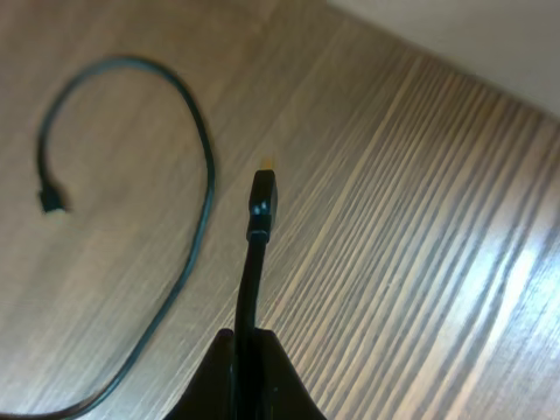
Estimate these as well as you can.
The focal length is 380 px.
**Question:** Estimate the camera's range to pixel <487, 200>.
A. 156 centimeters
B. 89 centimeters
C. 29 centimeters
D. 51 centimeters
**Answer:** C.

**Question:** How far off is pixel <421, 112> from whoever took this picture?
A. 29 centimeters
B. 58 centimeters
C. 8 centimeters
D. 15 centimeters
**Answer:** A.

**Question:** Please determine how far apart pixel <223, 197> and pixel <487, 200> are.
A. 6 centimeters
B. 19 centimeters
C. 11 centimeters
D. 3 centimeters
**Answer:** B.

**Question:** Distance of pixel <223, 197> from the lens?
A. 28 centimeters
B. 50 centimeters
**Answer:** A.

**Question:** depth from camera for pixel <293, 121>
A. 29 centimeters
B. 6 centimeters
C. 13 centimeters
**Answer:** A.

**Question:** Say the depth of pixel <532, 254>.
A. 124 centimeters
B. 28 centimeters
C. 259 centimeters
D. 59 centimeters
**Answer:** B.

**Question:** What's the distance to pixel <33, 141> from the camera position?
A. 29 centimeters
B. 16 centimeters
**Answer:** A.

